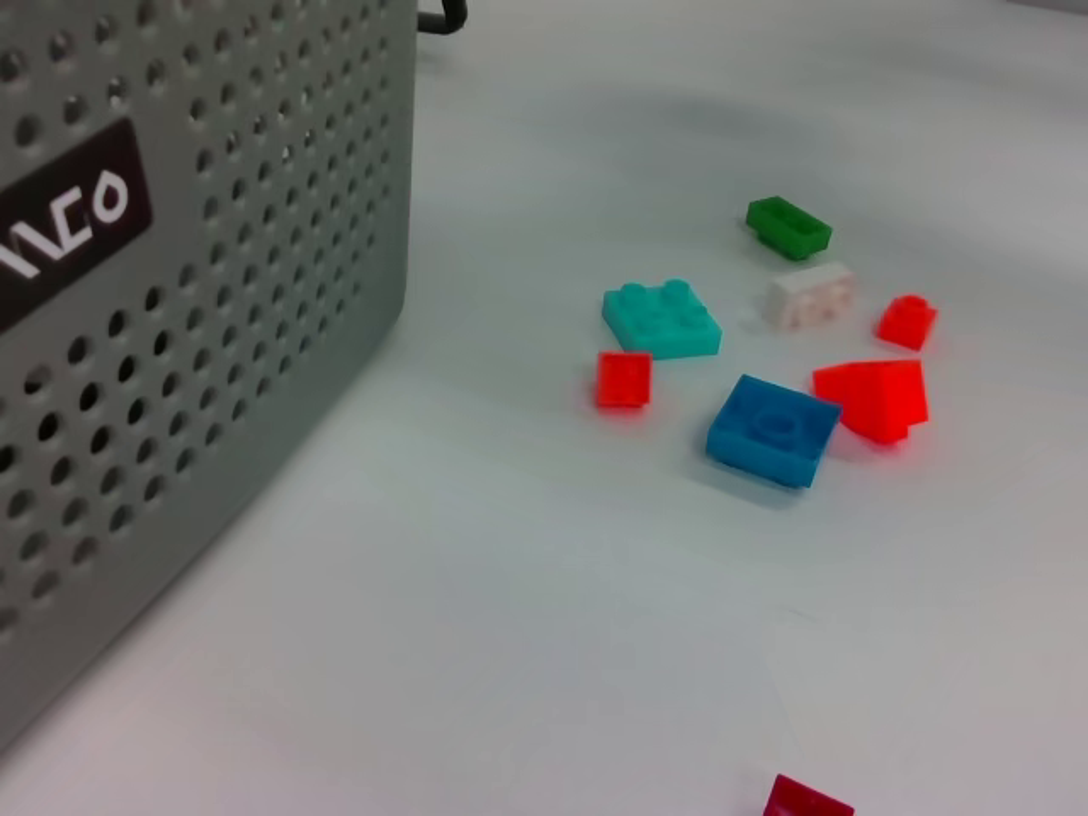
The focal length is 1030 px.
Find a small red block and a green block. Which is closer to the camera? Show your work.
Small red block: pixel (621, 369), depth ~ 31.6 cm
Green block: pixel (784, 225), depth ~ 40.0 cm
Compare the depths: 31.6 < 40.0
Closer to the camera: small red block
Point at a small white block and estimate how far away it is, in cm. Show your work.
Position in the image: (810, 296)
Endpoints: (765, 308), (854, 285)
Size in pixels = sqrt((854 - 765)**2 + (308 - 285)**2) = 92 px
True size ~ 3.3 cm
Depth = focal length * true size / size in pixels = 1030 * 3.3 / 92 = 36.9 cm
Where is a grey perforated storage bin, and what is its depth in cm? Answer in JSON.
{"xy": [191, 313], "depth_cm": 21.5}
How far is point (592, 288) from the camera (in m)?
0.38
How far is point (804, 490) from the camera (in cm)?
29.6
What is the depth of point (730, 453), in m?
0.30
